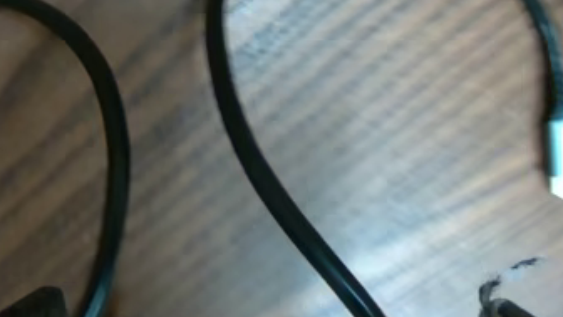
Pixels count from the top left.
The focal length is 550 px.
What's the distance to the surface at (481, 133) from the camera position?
180 mm
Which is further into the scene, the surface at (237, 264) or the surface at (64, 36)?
the surface at (237, 264)
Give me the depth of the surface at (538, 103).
181 mm
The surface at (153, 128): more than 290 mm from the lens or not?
nope
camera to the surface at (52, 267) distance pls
166 mm
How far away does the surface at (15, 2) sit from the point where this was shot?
141 mm
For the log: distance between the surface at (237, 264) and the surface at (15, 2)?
100 mm
